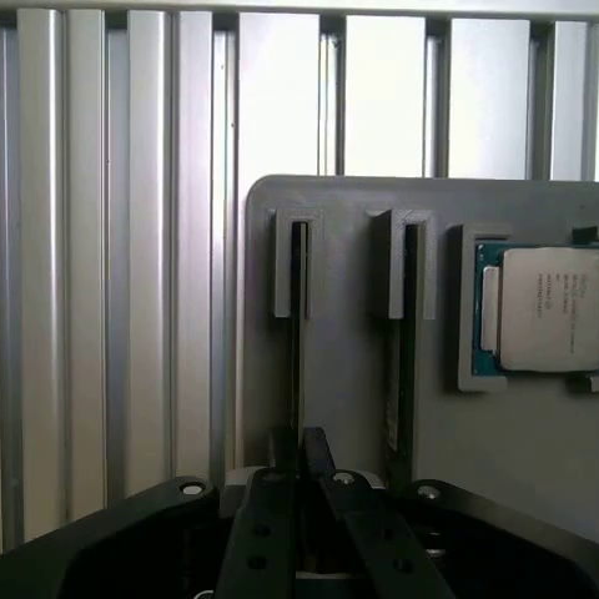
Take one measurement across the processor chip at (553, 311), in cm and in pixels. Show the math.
Actual size: about 4.2 cm
Endpoints: (553, 371), (555, 248)
Apparent size = sqrt((555 - 553)^2 + (371 - 248)^2) = 123 px
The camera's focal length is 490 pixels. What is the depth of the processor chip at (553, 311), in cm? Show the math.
Depth = focal length * actual size / apparent size = 490 * 4.2 / 123 = 16.7 cm
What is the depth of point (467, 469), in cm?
18.1
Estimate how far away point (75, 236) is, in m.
0.183
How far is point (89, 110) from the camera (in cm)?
18.1
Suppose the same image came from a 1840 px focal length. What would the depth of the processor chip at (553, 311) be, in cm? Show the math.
Depth = focal length * actual size / apparent size = 1840 * 4.2 / 123 = 62.8 cm
